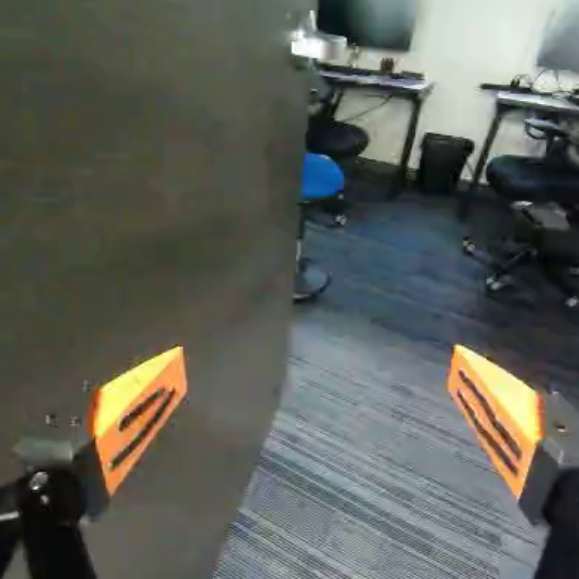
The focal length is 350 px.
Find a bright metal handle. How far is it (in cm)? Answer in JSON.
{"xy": [320, 45], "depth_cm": 54.0}
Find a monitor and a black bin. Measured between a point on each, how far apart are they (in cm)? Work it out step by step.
Monitor: at (365, 14), depth ≈ 242.0 cm
Black bin: at (445, 164), depth ≈ 265.6 cm
Offset in the image plane ≈ 115.5 cm
Depth offset = 265.6 - 242.0 = 23.6 cm
Total distance = √(offset in the image plane² + depth offset²) = √(115.5² + 23.6²) = 117.9 cm
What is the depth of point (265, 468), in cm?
98.2
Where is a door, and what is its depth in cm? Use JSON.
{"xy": [58, 188], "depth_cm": 22.0}
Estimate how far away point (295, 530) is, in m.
0.87
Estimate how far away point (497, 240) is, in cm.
221.0
